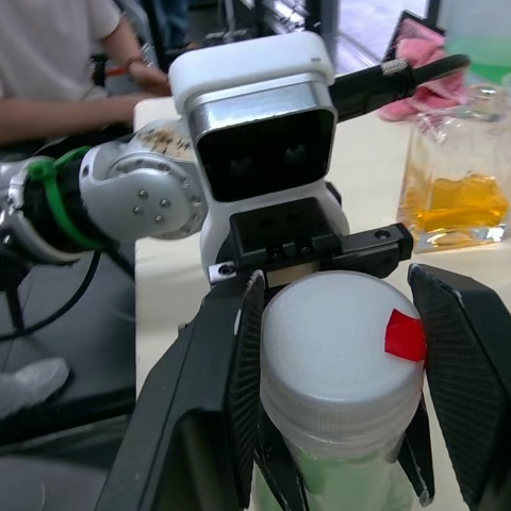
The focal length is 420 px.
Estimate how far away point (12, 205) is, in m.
0.229
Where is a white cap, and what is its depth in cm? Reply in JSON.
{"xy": [342, 398], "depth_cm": 8.2}
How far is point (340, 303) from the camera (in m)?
0.099
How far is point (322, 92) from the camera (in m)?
0.111
